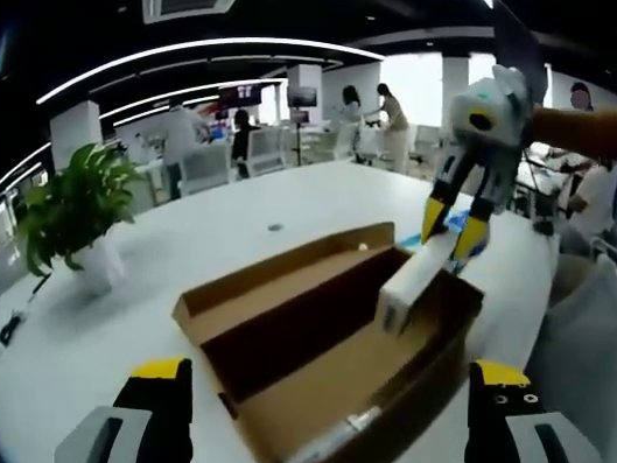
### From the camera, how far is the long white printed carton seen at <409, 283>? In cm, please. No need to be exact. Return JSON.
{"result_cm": 18}

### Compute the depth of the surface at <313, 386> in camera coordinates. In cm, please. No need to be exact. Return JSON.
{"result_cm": 25}

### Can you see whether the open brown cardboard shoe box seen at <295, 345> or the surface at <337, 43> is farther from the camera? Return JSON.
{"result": "surface at <337, 43>"}

